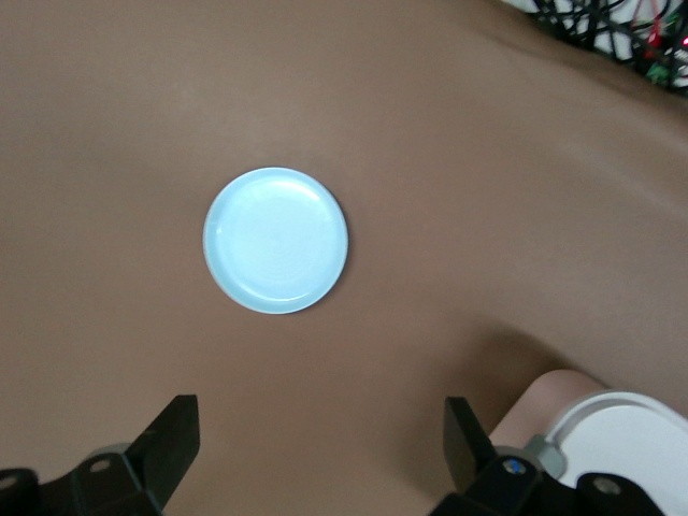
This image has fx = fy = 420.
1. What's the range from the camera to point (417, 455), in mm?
That's 555 millimeters.
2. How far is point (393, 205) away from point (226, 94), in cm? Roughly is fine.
That's roughly 26 centimeters.
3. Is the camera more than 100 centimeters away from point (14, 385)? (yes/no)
No
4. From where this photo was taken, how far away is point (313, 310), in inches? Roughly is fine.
It's 22 inches away.
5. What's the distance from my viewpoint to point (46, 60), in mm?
I'd say 554 millimeters.
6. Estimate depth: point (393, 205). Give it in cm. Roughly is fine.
That's 52 centimeters.
